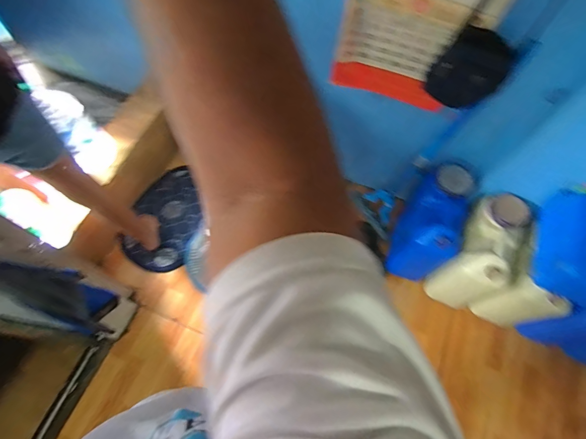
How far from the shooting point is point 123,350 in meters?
1.269

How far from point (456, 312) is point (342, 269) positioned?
1.348 m

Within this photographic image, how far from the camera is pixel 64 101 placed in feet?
3.710

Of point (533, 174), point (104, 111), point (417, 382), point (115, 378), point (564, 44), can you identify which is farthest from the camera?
point (104, 111)

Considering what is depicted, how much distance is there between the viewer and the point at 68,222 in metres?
1.250

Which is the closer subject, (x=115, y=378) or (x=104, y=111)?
(x=115, y=378)

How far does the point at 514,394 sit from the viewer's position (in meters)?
1.217

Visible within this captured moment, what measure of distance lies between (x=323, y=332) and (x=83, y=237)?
138.6cm

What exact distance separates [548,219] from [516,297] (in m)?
0.268

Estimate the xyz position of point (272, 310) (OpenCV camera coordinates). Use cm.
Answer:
(-0.9, 4.0, 15.2)

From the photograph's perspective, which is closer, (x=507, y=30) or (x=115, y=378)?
(x=507, y=30)

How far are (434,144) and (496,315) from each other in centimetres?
66.9

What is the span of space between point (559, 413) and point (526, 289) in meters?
0.495

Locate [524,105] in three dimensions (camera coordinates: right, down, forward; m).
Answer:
(0.629, -0.310, 0.932)

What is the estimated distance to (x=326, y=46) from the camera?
105.3 centimetres

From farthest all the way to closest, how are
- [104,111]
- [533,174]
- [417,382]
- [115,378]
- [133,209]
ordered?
[104,111] > [133,209] > [115,378] > [533,174] > [417,382]

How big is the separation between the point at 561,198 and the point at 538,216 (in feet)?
0.278

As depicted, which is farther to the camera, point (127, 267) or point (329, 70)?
point (127, 267)

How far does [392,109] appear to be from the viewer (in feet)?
3.749

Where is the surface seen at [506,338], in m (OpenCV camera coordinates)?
(0.782, 0.437, 1.258)

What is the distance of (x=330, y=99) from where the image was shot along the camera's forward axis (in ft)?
3.855

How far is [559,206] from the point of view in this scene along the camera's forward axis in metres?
1.037

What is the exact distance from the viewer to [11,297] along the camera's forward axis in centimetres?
72.7
